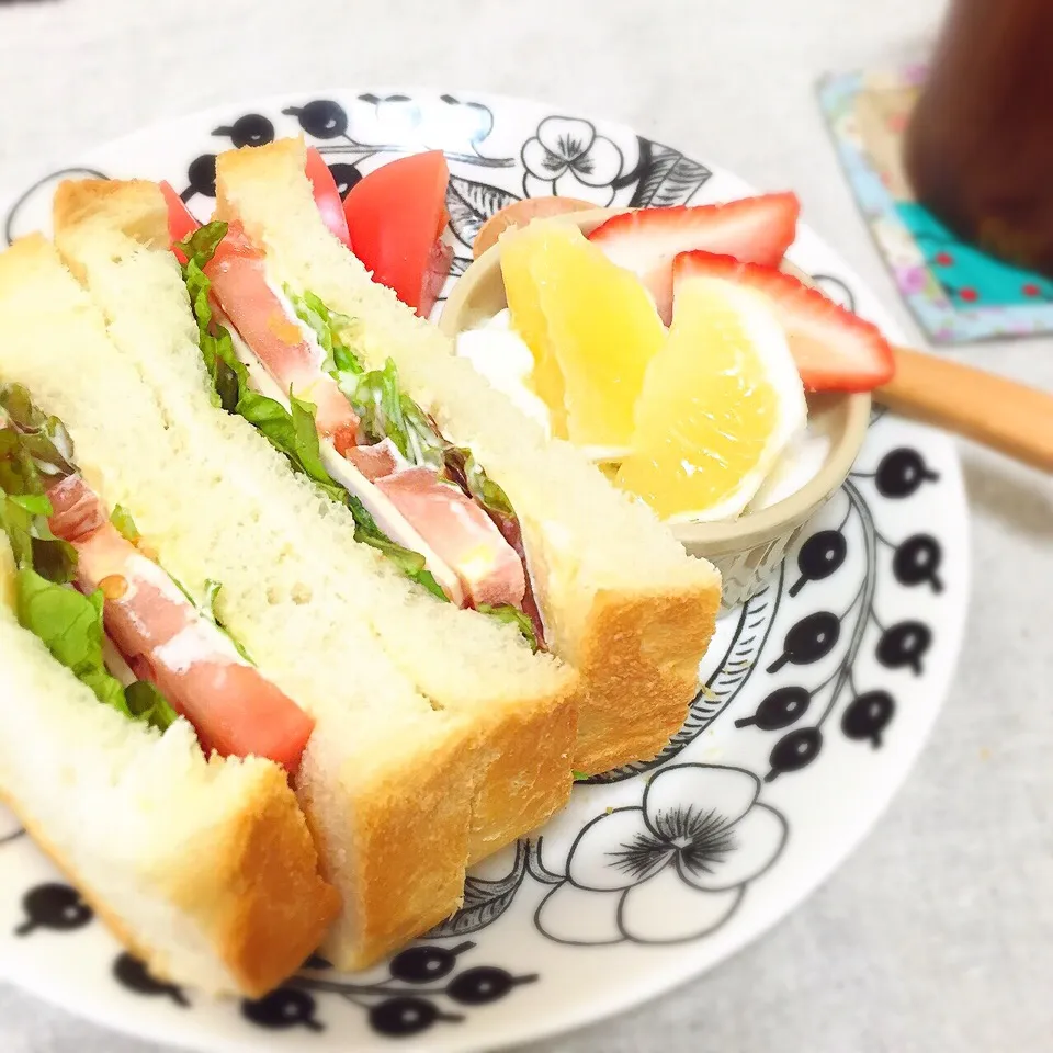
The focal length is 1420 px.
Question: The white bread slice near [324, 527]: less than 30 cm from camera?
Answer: Yes.

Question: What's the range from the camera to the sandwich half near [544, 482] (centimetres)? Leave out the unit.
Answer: 21.6

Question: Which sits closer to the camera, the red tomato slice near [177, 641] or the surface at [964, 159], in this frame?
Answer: red tomato slice near [177, 641]

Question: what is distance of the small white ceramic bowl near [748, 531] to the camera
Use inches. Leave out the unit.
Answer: 8.8

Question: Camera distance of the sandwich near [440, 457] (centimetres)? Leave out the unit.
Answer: 22.2

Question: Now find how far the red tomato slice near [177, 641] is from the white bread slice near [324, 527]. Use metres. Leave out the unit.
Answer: 0.028

